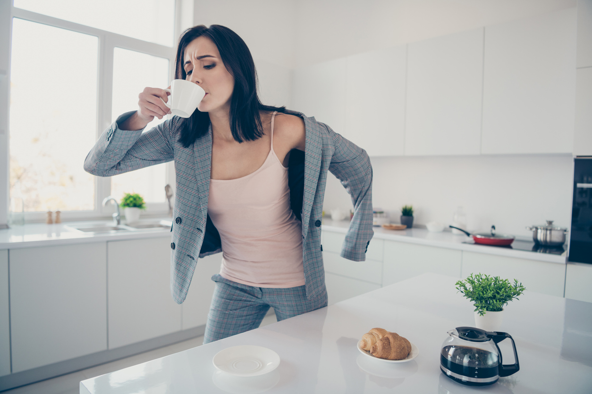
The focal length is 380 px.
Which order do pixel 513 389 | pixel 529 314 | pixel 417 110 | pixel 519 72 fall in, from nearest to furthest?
1. pixel 513 389
2. pixel 529 314
3. pixel 519 72
4. pixel 417 110

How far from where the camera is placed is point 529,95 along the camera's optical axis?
2.29 m

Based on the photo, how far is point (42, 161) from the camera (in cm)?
266

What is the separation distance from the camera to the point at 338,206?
12.5 feet

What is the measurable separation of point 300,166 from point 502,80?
1.83 m

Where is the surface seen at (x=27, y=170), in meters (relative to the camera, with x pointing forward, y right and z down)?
(2.61, -1.86, -0.18)

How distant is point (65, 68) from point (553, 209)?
356cm

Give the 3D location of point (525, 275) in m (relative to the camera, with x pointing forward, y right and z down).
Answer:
(2.12, 1.29, 0.44)

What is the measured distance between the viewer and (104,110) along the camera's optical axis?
2.89 metres

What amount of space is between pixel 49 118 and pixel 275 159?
89.5 inches

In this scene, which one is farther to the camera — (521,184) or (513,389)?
(521,184)

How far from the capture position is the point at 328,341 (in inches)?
34.4

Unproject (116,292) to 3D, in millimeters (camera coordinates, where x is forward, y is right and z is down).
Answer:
(2309, -1097, 588)

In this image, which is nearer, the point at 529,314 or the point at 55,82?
the point at 529,314

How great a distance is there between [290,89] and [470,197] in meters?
2.01

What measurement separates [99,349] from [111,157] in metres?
1.61

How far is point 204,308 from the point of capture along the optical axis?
2.76 m

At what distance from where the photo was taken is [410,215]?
10.2 ft

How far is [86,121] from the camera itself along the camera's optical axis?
286cm

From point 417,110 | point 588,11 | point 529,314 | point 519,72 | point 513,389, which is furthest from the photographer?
point 417,110

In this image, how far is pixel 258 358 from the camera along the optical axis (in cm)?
76

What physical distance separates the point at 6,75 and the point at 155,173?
128cm

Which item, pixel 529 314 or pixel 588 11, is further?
pixel 588 11
